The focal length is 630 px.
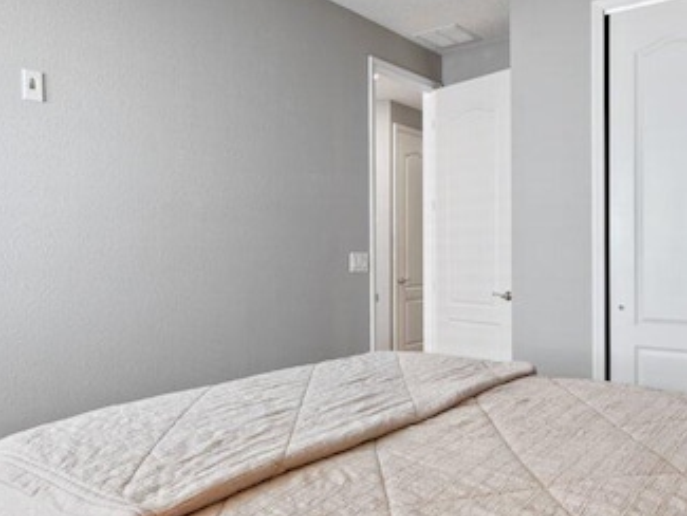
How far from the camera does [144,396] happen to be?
2.64 m

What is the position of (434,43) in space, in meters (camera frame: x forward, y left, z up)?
(4.15, -0.62, 1.45)

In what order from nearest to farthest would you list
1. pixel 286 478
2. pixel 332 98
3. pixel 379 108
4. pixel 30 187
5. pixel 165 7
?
1. pixel 286 478
2. pixel 30 187
3. pixel 165 7
4. pixel 332 98
5. pixel 379 108

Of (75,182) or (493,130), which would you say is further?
(493,130)

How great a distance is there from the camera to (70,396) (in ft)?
7.89

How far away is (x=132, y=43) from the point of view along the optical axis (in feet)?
8.50

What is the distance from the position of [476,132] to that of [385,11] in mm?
883

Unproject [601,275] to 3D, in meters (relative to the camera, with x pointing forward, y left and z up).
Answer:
(2.95, -1.26, -0.08)

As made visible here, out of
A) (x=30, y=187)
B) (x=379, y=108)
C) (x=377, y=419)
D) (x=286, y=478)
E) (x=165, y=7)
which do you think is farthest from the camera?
(x=379, y=108)

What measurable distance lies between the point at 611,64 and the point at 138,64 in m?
2.17

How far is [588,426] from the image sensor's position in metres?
1.36

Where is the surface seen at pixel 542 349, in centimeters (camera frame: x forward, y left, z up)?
(317, -103, -47)

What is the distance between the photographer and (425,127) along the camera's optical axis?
4.09 metres

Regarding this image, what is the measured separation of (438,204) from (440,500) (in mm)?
3075

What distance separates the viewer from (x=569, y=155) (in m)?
3.05

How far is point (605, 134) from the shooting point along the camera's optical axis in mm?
2950

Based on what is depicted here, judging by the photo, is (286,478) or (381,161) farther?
(381,161)

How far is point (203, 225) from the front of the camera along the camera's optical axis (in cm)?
285

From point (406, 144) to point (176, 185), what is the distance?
118 inches

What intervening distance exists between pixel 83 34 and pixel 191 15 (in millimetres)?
530

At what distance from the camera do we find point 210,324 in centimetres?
288

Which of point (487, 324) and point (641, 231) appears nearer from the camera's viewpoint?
point (641, 231)

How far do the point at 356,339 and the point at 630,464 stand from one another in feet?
8.41
